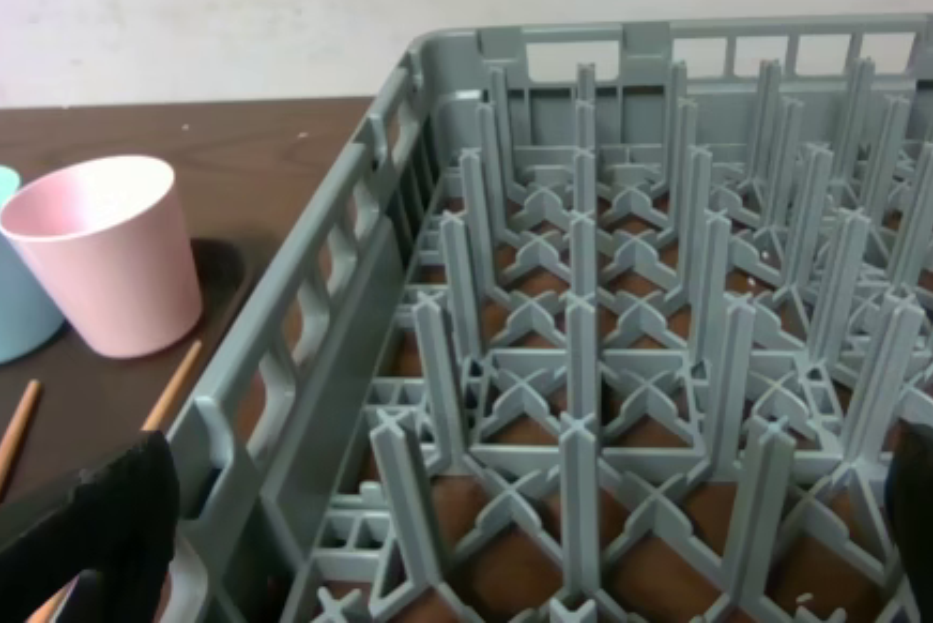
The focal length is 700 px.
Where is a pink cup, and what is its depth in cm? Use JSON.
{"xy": [97, 195], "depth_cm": 35.2}
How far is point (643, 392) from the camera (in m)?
0.292
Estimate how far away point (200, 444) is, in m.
0.196
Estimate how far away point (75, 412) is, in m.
0.324
